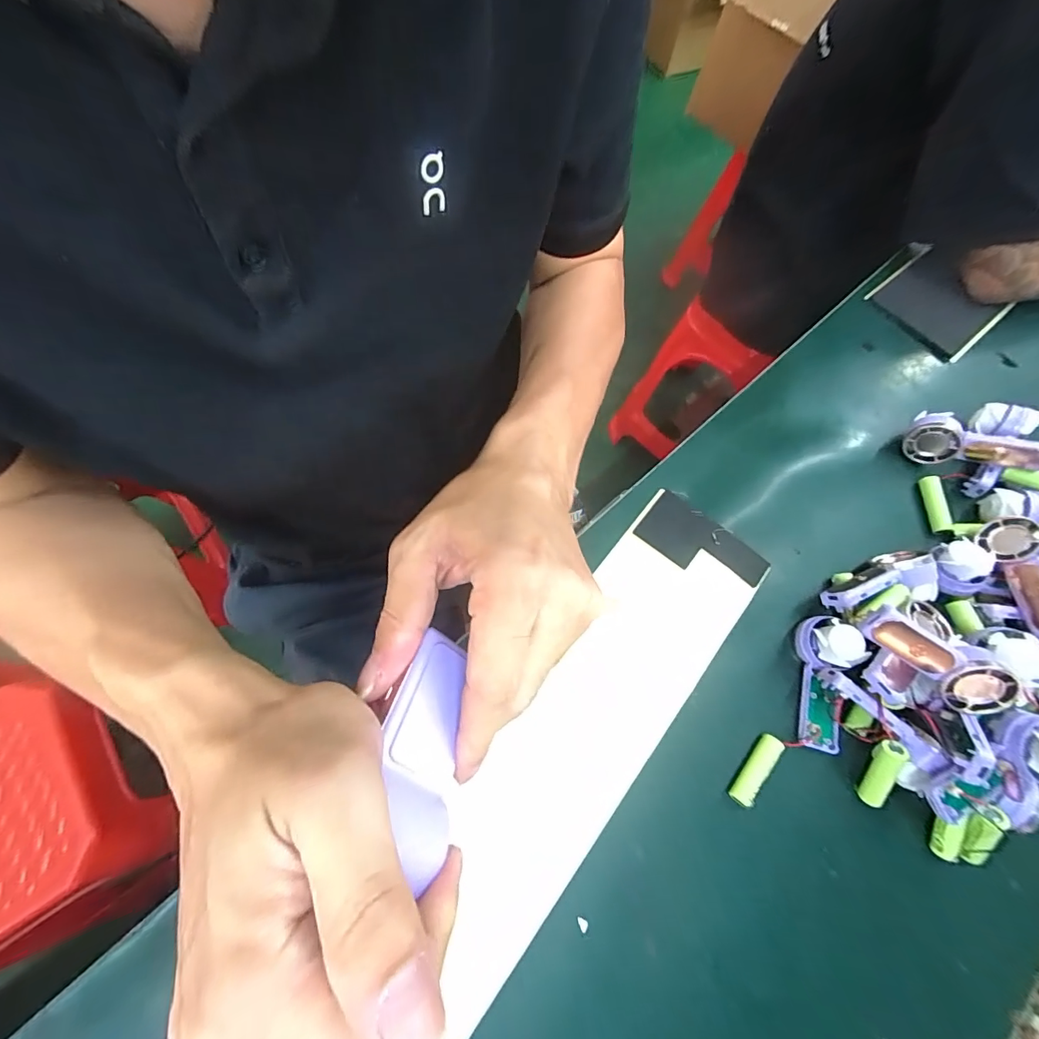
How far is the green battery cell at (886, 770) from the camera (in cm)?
29.5
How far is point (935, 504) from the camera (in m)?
0.382
